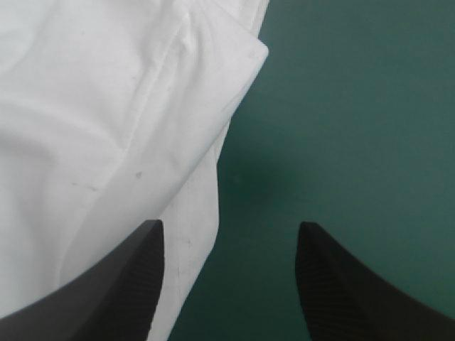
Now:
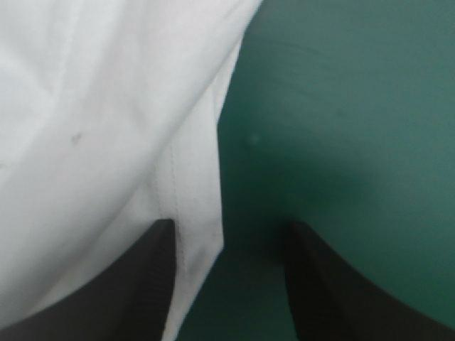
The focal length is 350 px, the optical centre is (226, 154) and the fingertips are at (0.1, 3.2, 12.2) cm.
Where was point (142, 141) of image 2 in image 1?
[175, 175]
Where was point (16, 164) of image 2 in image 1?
[103, 189]
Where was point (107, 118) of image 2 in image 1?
[156, 163]
